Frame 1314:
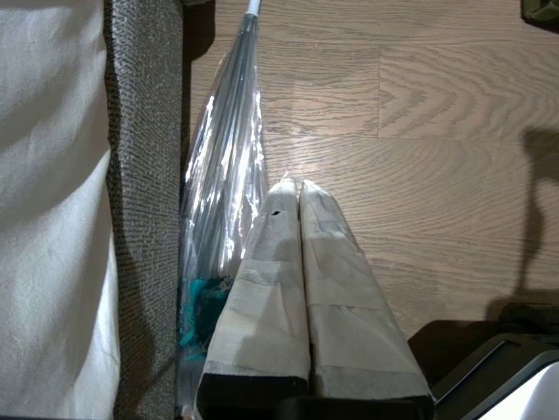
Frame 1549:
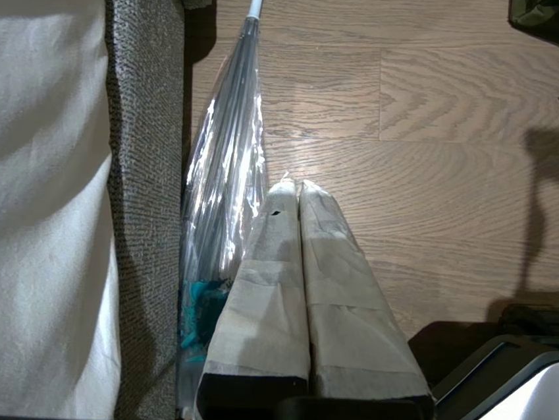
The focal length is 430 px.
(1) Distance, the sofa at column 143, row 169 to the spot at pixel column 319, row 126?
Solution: about 13.0 inches
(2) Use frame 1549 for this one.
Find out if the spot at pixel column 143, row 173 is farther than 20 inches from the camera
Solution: no
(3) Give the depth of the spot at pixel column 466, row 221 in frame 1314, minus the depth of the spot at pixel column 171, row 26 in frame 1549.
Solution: 7.6 inches
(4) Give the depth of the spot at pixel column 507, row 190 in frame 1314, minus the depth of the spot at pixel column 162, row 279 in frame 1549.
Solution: 8.9 inches
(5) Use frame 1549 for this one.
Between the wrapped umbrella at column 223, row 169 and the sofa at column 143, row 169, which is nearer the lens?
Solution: the sofa
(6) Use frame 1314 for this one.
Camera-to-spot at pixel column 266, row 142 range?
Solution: about 23.5 inches
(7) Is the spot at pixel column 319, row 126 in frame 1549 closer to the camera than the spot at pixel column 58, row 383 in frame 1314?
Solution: no
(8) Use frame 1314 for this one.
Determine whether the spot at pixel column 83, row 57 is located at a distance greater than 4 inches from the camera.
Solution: yes
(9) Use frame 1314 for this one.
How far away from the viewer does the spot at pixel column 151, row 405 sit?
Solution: about 14.2 inches
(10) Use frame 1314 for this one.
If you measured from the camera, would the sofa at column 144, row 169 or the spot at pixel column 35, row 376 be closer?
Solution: the spot at pixel column 35, row 376
